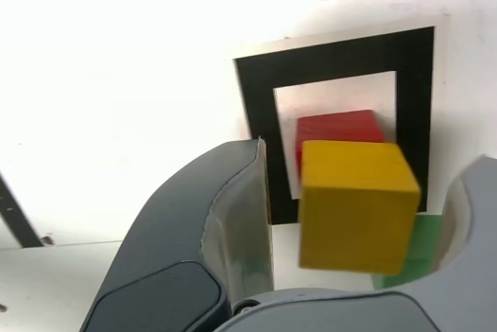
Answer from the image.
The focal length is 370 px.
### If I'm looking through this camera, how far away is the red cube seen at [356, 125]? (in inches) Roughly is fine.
7 inches or so.

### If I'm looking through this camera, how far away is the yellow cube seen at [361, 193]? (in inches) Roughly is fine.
5 inches or so.

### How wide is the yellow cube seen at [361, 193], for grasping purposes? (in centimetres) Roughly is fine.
About 4 centimetres, judging by the image.

